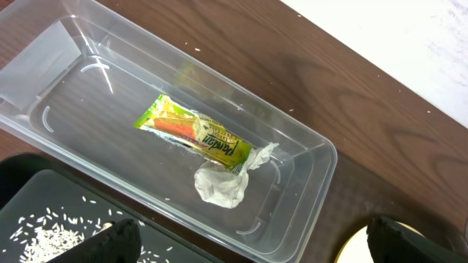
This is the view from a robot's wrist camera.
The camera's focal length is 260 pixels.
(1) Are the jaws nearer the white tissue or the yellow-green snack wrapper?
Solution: white tissue
